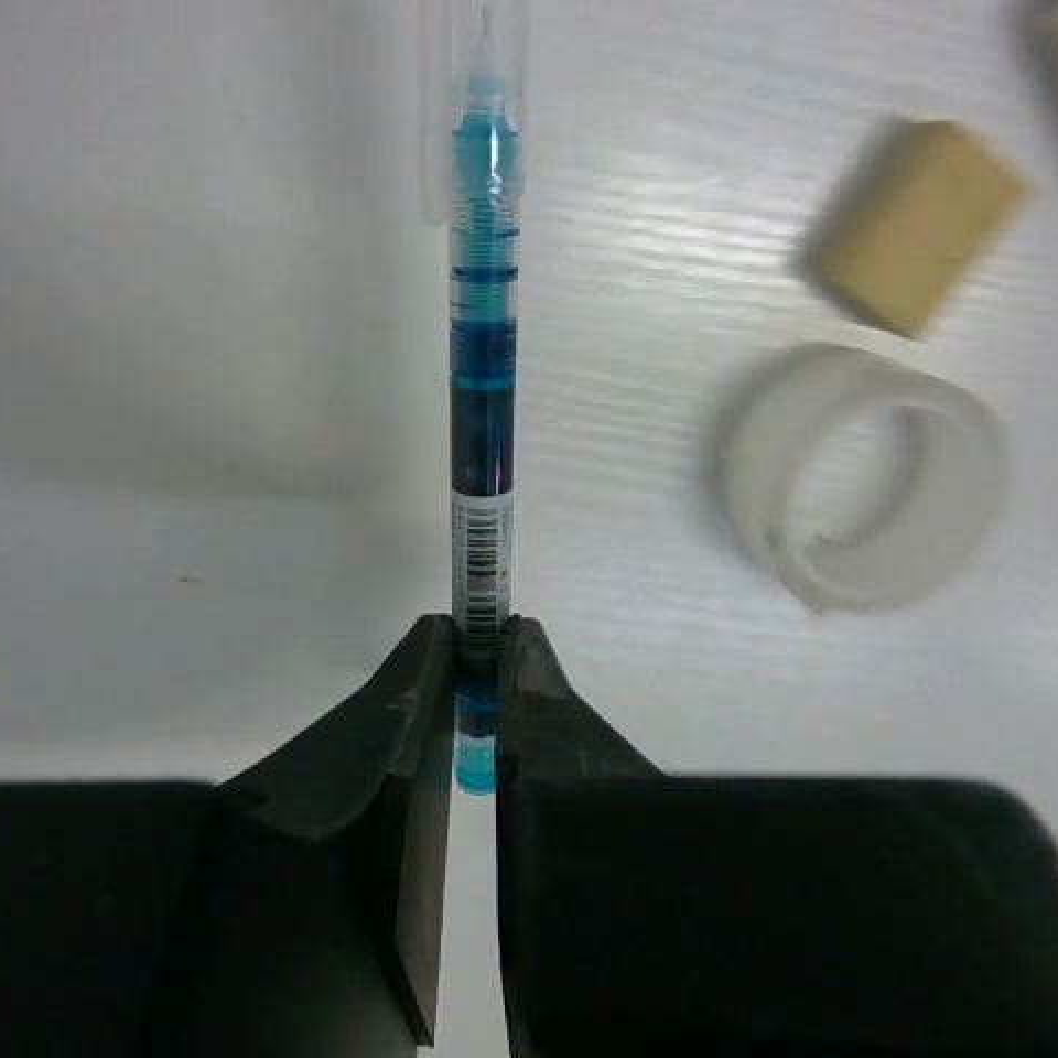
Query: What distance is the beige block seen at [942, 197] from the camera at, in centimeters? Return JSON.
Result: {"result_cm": 14.9}
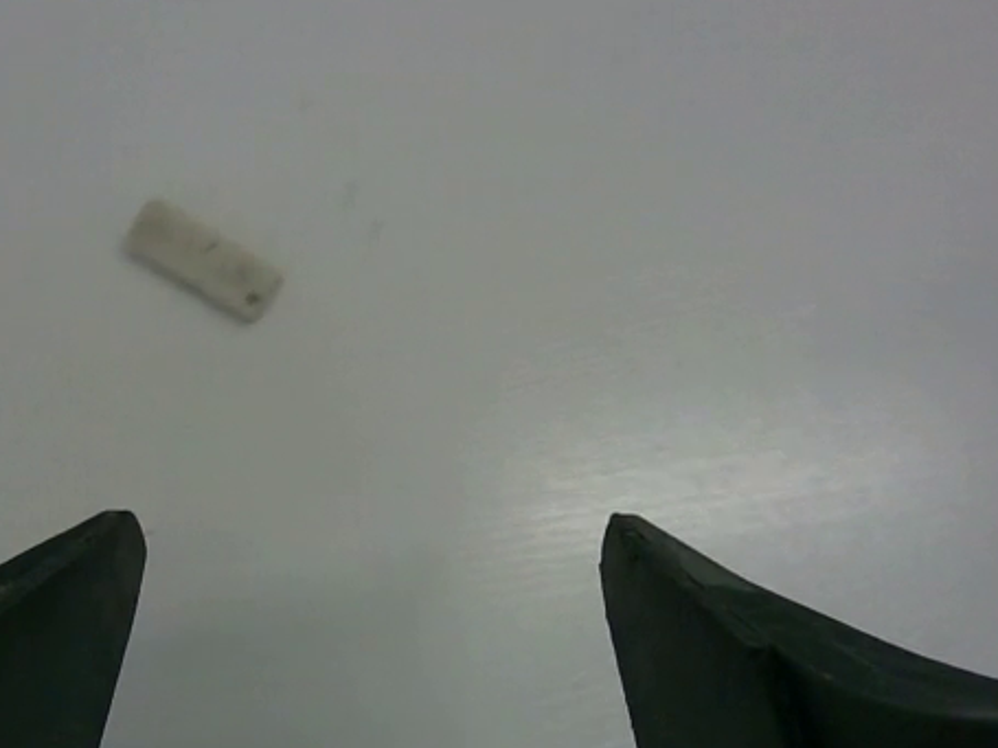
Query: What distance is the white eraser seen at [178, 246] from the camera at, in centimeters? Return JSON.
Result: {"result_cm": 29.8}
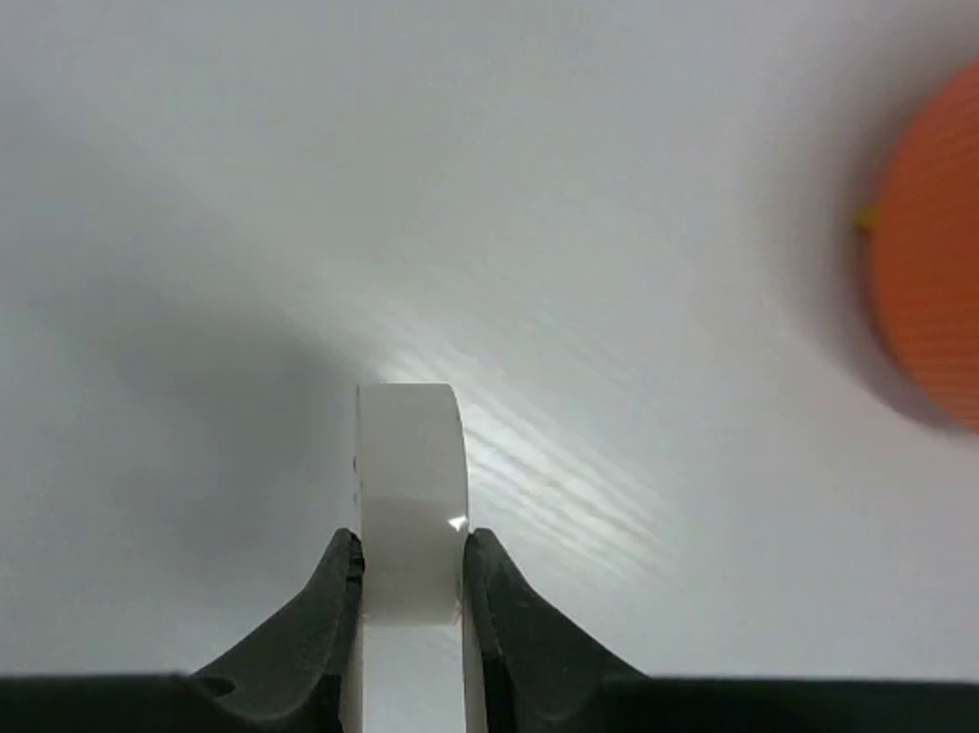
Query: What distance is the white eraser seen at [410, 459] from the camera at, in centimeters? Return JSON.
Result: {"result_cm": 14.0}
